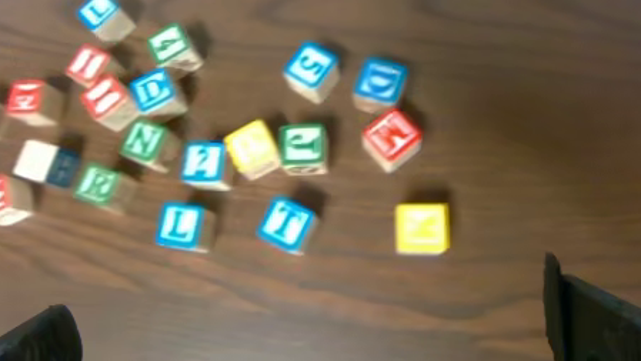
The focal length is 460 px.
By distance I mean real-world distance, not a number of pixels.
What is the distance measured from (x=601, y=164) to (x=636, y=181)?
2.4 cm

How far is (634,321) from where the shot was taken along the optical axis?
0.075 m

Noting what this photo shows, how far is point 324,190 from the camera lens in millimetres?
354

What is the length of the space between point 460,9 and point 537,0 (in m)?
0.059

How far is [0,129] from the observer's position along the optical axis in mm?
402

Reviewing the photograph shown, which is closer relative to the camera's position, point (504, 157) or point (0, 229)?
point (504, 157)

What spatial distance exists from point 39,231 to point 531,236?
38.5 cm

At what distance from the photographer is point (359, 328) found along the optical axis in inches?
12.93

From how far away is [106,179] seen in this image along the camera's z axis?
0.347 m

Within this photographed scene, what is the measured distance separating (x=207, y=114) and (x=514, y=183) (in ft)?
0.800

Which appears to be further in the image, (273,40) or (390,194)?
(273,40)

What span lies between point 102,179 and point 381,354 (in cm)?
24.2

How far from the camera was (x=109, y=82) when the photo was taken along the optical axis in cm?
36.6

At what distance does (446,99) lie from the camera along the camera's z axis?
0.358m

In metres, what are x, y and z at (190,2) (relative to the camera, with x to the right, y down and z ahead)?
(-0.119, -0.163, 0.411)

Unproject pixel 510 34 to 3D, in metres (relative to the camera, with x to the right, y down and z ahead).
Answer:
(0.148, -0.114, 0.364)

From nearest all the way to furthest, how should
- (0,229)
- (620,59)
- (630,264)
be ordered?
(630,264) < (620,59) < (0,229)

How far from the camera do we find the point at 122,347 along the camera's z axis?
34.7 centimetres

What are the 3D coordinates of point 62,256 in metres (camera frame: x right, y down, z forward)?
(-0.212, 0.062, 0.370)

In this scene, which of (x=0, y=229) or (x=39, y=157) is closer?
(x=39, y=157)

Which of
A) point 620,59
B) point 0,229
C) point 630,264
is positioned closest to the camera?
point 630,264

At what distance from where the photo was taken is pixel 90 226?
0.373 metres

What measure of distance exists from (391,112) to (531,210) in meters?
0.119
